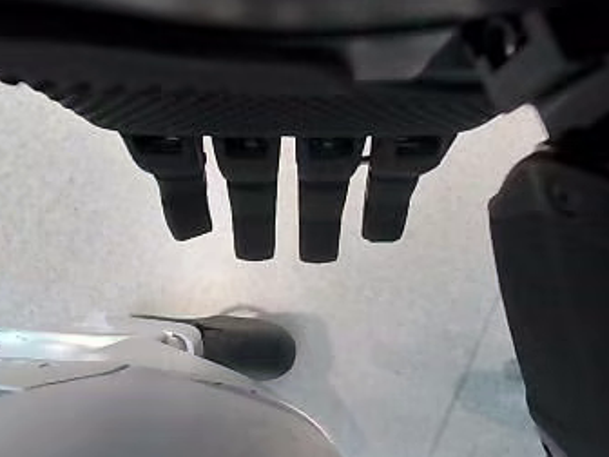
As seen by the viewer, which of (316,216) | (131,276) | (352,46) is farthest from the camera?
(131,276)

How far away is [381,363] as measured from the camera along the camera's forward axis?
59.8 centimetres

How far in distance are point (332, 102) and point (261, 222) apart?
90 mm

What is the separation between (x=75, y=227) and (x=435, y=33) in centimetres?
59.0

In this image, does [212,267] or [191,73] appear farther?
[212,267]

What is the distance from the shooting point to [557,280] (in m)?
0.06

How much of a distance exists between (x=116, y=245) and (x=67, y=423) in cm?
44.8

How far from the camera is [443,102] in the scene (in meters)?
0.07

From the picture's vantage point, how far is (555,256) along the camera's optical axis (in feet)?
0.20

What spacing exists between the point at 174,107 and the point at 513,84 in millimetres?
40

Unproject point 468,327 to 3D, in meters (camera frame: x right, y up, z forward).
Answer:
(0.181, -0.109, 0.597)

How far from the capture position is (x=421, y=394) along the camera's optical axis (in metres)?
0.60

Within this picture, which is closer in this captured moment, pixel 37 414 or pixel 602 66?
pixel 602 66

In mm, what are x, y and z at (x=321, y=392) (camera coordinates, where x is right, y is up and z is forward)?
(19, -184, 597)

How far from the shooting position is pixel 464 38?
0.06 meters

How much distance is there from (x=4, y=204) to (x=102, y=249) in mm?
112

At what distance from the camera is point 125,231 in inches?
23.20

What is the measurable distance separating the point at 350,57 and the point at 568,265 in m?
0.03

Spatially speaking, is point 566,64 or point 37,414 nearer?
point 566,64

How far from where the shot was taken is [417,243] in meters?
0.60

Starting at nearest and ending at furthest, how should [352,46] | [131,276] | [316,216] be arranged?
[352,46] → [316,216] → [131,276]

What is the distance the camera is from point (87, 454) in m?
0.14

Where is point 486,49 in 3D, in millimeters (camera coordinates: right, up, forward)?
(19, 18, 61)
